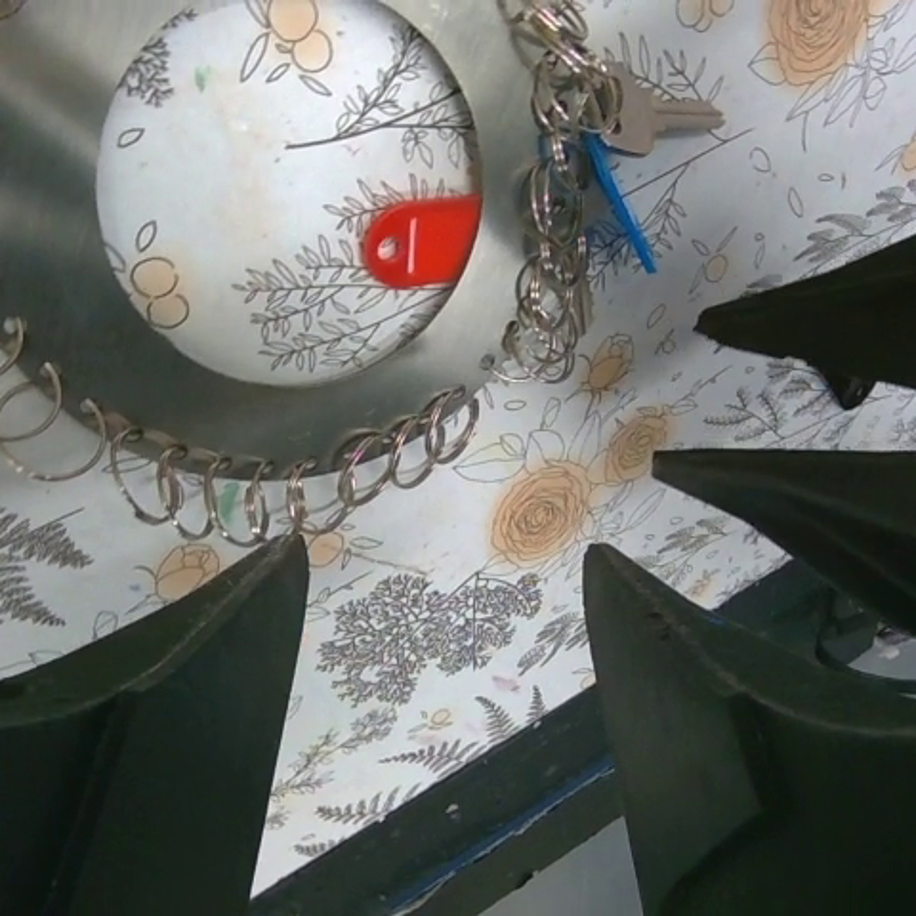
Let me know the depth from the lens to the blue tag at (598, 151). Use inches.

Around 7.5 inches.

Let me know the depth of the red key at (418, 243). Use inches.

Around 7.2 inches.

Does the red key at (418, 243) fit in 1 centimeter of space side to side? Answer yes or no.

No

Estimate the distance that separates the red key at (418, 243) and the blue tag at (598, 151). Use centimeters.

~5.3 centimeters

